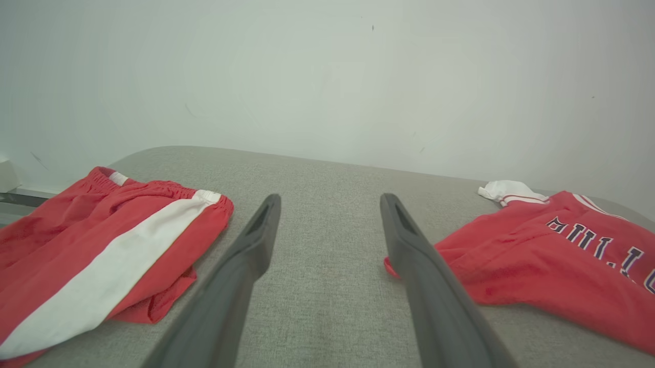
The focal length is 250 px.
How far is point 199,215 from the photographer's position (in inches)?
9.15

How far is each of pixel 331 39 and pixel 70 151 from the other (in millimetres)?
760

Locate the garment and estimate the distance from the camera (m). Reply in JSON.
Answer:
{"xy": [552, 255], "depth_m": 0.243}

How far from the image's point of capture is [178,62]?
1.791 feet

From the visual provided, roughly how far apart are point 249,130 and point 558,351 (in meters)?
0.644

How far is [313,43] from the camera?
527mm

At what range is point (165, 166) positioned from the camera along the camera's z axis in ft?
1.286

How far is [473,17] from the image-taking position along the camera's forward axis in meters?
0.500

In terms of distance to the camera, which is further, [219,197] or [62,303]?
[219,197]

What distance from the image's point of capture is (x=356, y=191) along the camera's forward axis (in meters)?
0.366

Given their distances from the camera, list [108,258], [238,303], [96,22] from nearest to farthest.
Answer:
[238,303]
[108,258]
[96,22]

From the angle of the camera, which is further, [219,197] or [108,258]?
[219,197]

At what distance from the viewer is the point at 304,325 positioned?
0.191 meters

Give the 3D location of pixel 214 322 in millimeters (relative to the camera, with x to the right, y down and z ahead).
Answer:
(-27, 31, 58)

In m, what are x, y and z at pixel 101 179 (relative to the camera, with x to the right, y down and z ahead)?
(-0.262, -0.015, 0.276)

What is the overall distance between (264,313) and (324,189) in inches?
7.73

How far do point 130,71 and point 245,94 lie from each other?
0.272 metres

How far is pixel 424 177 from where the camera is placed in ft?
1.496
